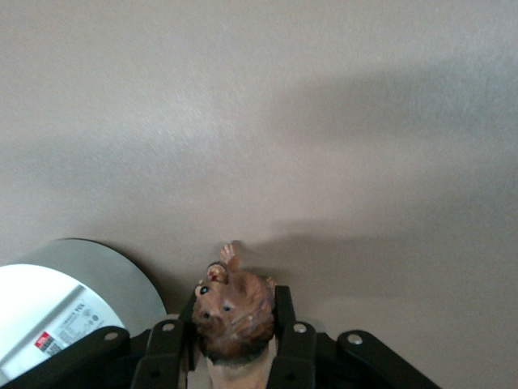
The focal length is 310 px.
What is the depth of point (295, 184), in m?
0.166
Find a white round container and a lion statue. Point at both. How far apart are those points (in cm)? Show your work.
White round container: at (65, 299), depth ≈ 17.1 cm
Lion statue: at (235, 313), depth ≈ 12.1 cm
Gap across the image ≈ 9.8 cm
Depth gap = 17.1 - 12.1 = 5.0 cm
Distance = sqrt(gap across the image^2 + depth gap^2) = sqrt(9.8^2 + 5.0^2) = 11.0 cm
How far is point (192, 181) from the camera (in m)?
0.175
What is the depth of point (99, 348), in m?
0.103
